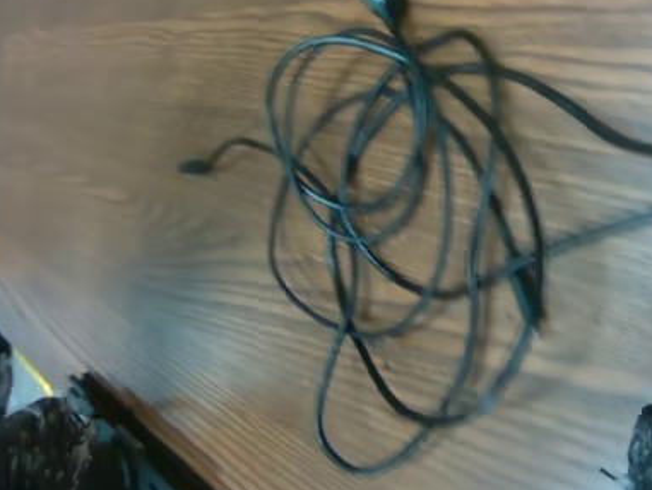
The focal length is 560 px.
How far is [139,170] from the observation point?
531mm

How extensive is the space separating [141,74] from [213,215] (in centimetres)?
18.1

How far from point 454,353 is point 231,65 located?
275mm

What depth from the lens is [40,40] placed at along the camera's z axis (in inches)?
28.34

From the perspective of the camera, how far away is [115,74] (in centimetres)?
56.7

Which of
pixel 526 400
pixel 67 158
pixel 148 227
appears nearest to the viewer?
pixel 526 400

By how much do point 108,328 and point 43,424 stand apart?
53.2 cm

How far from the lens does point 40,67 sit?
2.363ft

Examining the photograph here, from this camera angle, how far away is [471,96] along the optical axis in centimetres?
27.8

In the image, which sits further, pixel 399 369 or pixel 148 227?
pixel 148 227

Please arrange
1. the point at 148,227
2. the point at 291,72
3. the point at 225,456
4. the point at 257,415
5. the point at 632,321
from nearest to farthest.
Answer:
1. the point at 632,321
2. the point at 291,72
3. the point at 257,415
4. the point at 225,456
5. the point at 148,227

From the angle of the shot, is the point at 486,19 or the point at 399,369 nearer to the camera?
the point at 486,19

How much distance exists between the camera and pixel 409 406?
31.1cm

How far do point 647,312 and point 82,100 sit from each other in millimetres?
598

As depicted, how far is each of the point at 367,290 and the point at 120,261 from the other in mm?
324

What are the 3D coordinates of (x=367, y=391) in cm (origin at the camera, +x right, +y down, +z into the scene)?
(2.5, 8.7, 33.3)

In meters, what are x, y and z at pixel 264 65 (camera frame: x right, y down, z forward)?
(-0.043, -0.128, 0.397)

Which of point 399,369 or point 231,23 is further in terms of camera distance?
point 231,23

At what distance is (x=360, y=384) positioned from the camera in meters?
0.338

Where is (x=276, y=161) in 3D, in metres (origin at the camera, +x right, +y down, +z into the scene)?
(-0.034, -0.058, 0.389)

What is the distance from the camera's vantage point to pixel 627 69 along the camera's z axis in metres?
0.225

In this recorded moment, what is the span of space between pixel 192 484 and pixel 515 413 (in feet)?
0.965

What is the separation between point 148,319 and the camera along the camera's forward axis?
0.524m
